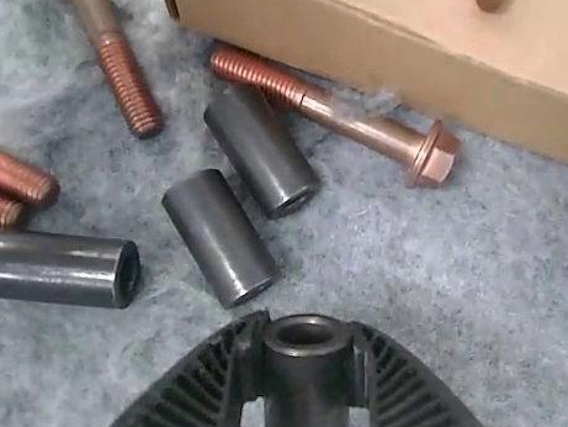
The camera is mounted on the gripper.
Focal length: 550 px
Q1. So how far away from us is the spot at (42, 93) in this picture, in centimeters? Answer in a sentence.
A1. The distance from the camera to the spot at (42, 93) is 17 centimeters.

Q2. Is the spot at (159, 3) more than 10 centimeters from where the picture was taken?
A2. yes

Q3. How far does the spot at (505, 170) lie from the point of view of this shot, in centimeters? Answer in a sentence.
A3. The spot at (505, 170) is at a depth of 16 centimeters.

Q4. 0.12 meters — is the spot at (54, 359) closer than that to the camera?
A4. no

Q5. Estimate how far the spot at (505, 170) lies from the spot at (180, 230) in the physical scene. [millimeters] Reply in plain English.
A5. Straight-line distance, the spot at (180, 230) to the spot at (505, 170): 96 millimeters.

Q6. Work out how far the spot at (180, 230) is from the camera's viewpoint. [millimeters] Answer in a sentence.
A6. The spot at (180, 230) lies at roughly 149 millimeters from the camera.

